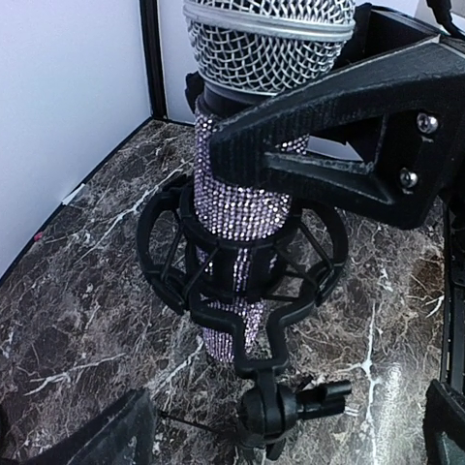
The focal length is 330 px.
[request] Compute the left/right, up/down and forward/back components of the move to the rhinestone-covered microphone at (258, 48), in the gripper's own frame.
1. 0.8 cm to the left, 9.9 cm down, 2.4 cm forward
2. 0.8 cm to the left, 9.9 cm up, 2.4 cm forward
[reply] 2.
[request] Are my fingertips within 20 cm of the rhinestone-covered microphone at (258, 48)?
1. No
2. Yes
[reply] 2.
